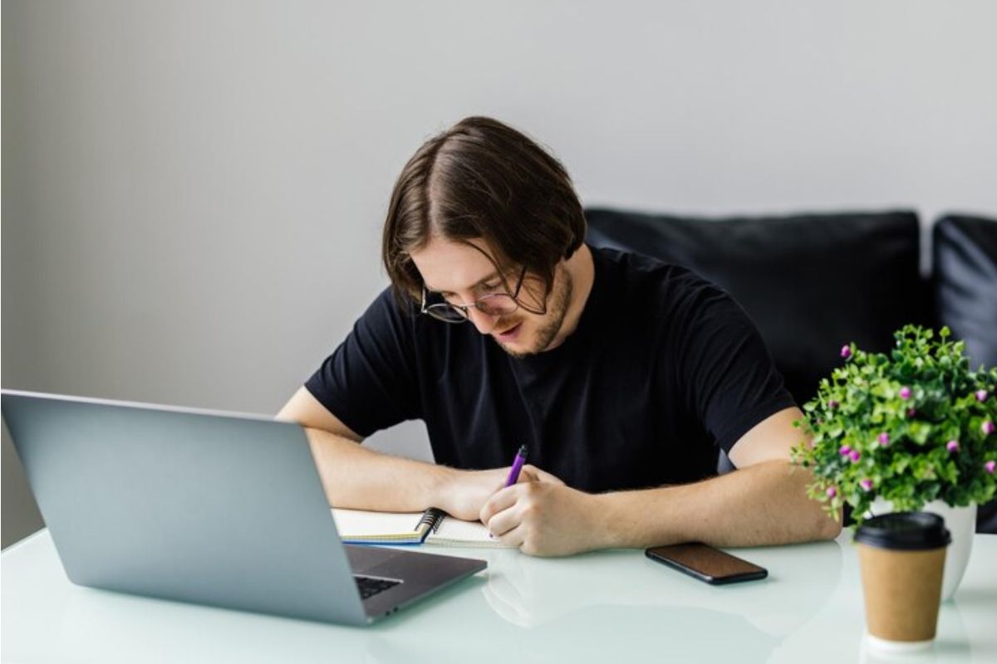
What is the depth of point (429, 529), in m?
1.633
